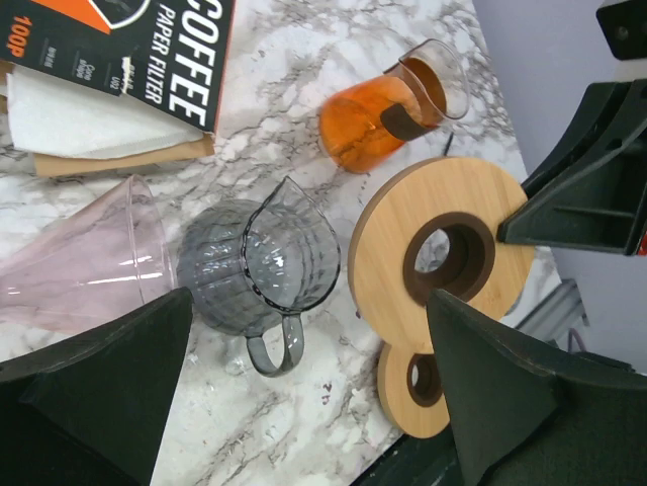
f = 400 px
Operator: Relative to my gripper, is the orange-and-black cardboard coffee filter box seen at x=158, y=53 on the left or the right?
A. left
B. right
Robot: A.
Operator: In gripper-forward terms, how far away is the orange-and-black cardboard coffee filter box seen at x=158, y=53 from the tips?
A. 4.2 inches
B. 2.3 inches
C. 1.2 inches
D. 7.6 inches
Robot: D.
